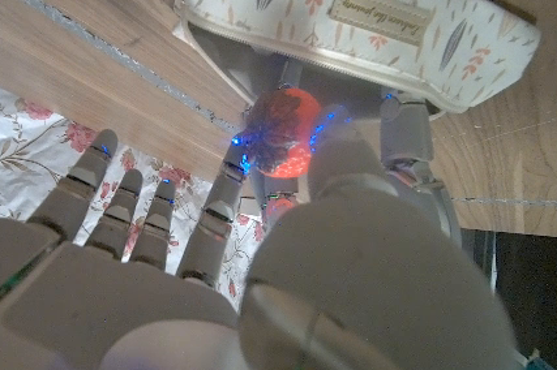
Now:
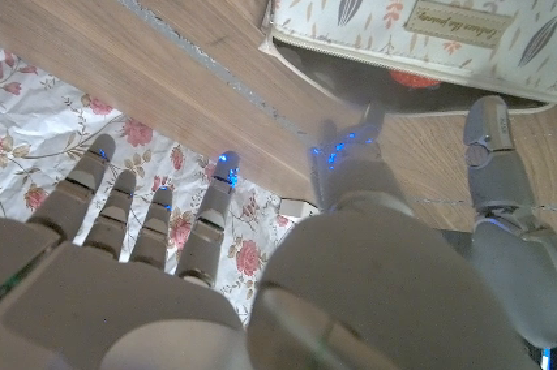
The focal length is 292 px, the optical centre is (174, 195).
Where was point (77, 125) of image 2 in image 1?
[12, 132]
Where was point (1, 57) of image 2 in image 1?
out of view
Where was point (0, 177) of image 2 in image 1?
out of view
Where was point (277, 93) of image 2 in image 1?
[207, 95]
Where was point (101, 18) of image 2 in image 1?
[7, 17]
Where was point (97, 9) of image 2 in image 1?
out of view
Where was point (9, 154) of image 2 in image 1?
out of view
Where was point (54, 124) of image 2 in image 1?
out of view
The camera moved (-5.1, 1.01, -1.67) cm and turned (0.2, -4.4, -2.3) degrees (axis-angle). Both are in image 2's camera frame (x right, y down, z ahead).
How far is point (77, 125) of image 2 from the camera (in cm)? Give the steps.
Same point in image 1: (12, 132)
Lens distortion: small
Corrected for the turn = (12, 132) rotated by (-0.2, 4.4, 2.3) degrees = (43, 130)
Shift in x = 43 - 77 = -34 px
Pixels from centre = 43 - 174 = -131 px
Depth = (focal length * move right - pixels from centre * move ahead) / shift = (292 * (-5.1) - (-131) * (-1.67)) / (-34) = (-1489.2 - 218.77) / (-34) = -1707.97 / (-34) = 50.2 cm
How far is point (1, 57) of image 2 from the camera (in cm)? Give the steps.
Same point in image 1: out of view, so can't triangulate
Depth ~ 43.2 cm
